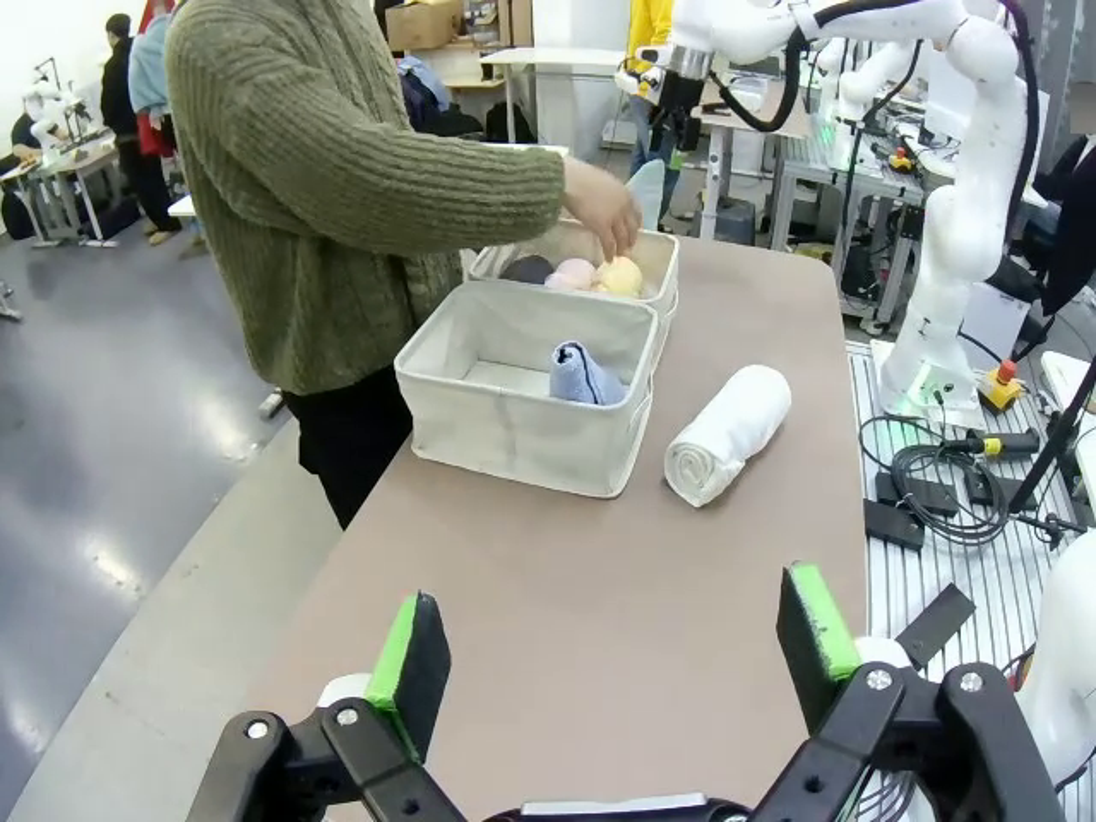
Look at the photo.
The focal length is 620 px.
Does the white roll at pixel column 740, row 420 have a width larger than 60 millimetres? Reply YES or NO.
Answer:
YES
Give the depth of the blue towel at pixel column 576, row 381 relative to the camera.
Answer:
around 645 millimetres
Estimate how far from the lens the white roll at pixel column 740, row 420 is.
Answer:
around 710 millimetres
